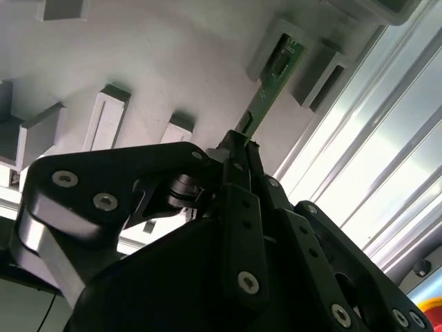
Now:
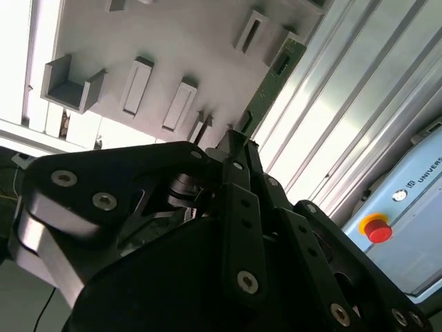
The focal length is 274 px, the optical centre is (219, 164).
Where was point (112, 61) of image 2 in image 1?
[71, 90]
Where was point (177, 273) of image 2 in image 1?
on the gripper
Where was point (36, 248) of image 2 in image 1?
on the gripper
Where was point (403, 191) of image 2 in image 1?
out of view
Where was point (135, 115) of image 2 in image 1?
hidden
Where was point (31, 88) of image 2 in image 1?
out of view
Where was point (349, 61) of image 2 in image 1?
[416, 93]
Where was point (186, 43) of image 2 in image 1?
[176, 67]
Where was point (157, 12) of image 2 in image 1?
[132, 21]
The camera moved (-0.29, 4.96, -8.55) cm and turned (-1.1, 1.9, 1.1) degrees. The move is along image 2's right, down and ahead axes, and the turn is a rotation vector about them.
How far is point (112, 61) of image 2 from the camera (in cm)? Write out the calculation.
In image 1: (71, 90)
Lens distortion: small
With the camera's turn undone = (71, 90) rotated by (1.1, -1.9, -1.1) degrees = (57, 86)
Parallax in x = 57 − 112 = -55 px
Pixels from centre = 57 − 219 = -162 px
Depth = (focal length × move right − pixels from centre × move ahead) ÷ parallax = (274 × (-0.29) − (-162) × (-8.55)) ÷ (-55) = (-79.46 − 1385.1) ÷ (-55) = -1464.56 ÷ (-55) = 26.6 cm
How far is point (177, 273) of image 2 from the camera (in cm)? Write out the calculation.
In image 1: it moves with the camera, so can't triangulate
Depth by eye ≈ 6.5 cm
